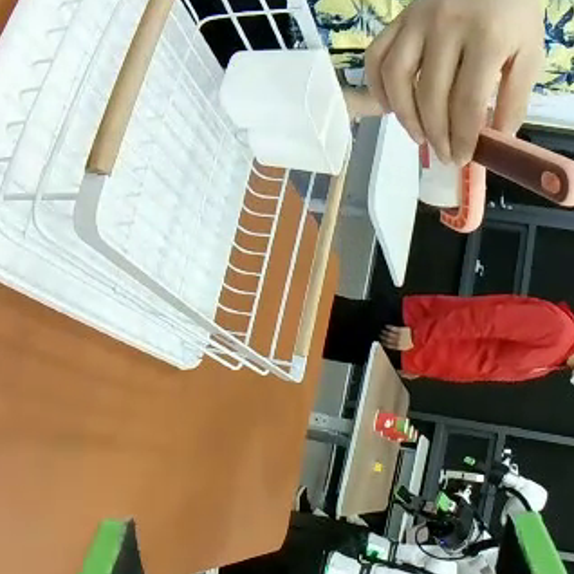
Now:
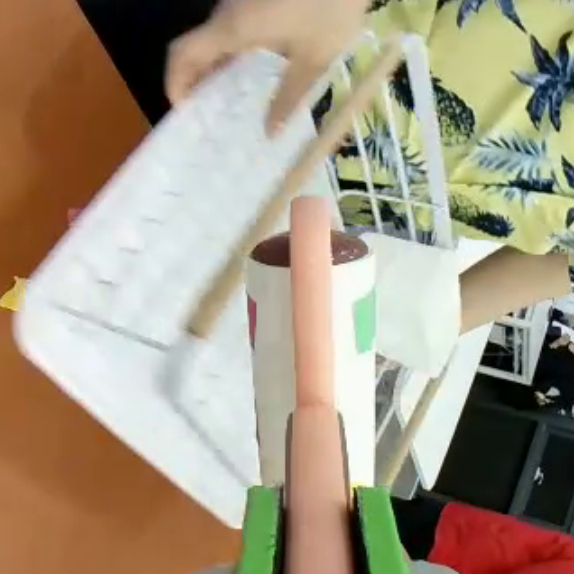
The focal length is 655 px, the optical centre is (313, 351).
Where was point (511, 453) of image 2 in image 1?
[450, 250]
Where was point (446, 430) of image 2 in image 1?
[408, 229]
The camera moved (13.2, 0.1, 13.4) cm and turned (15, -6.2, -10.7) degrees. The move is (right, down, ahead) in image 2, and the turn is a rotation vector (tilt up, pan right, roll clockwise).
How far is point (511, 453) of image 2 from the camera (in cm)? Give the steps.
Same point in image 1: (450, 250)
Lens distortion: too large to triangulate
Depth ≈ 526.5 cm
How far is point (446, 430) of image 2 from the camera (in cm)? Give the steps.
Same point in image 1: (408, 229)
Lens distortion: small
With the camera's turn undone = (408, 229) rotated by (-15, 6.2, 10.7) degrees = (486, 427)
Shift in x = 486 - 446 = 40 px
Pixels from centre = 486 - 313 = 173 px
Depth = (focal length · move right - pixels from centre · move ahead) / shift = (655 · 13.2 - 173 · 13.4) / 40 = (8646 - 2318.2) / 40 = 6327.8 / 40 = 158.2 cm
